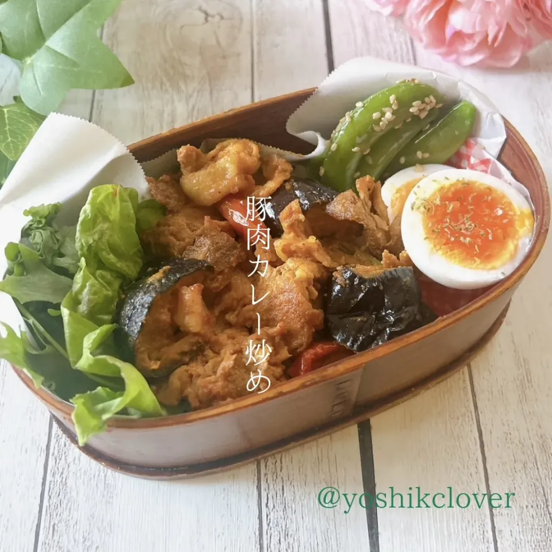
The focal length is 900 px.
- the green snap pea @ column 373, row 128 observed depth: 0.357 m
- the pork curry stir-fry distance to camera: 0.323 m
- depth of the boiled egg half @ column 466, row 228: 0.335 m
- the green lettuce leaf @ column 100, row 306 depth (from camera): 0.309 m
- straight-line distance the boiled egg half @ column 466, row 228 to the pork curry stir-fry @ column 288, row 271: 0.069 m
